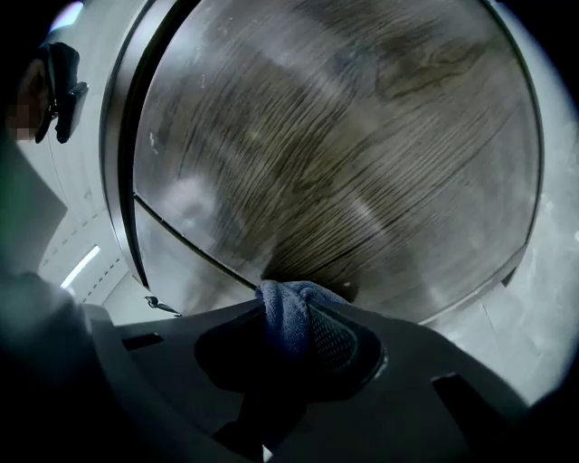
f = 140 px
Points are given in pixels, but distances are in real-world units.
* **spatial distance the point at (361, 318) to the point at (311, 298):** 4.1cm
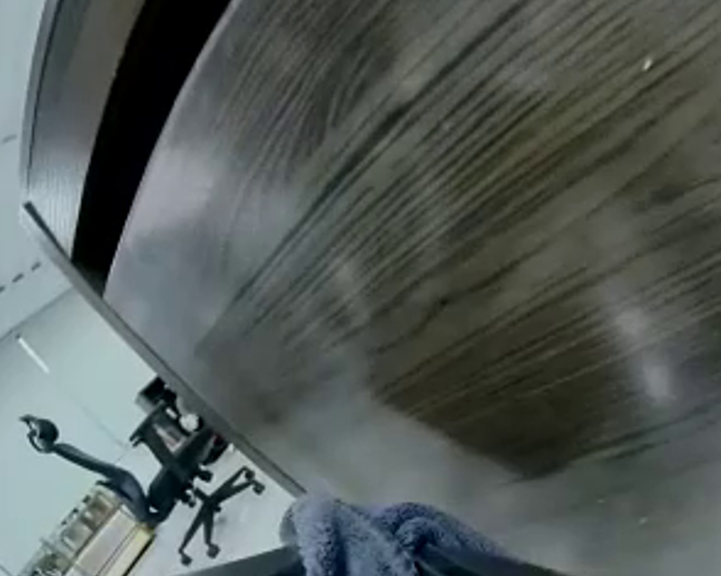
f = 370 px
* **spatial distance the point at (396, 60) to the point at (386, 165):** 2.7cm
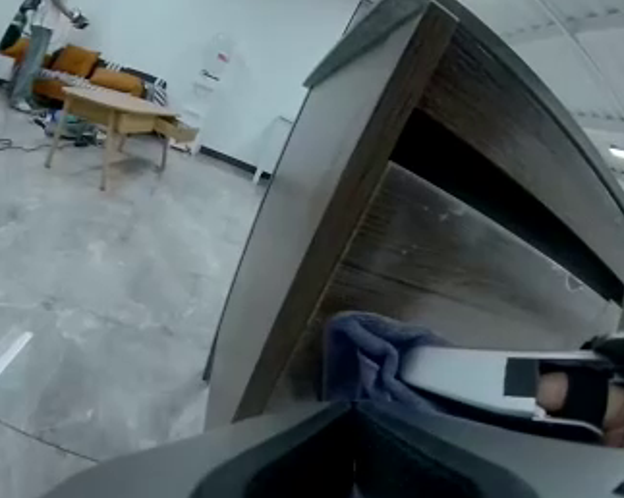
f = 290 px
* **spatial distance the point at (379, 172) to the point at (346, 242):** 4.1cm
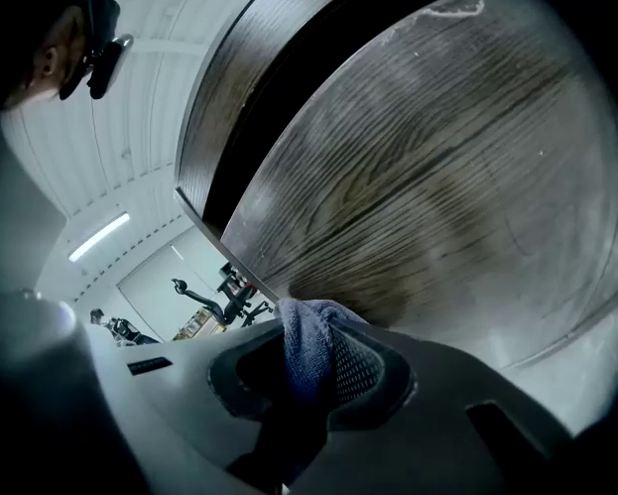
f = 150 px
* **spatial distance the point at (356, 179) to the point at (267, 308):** 215.6cm
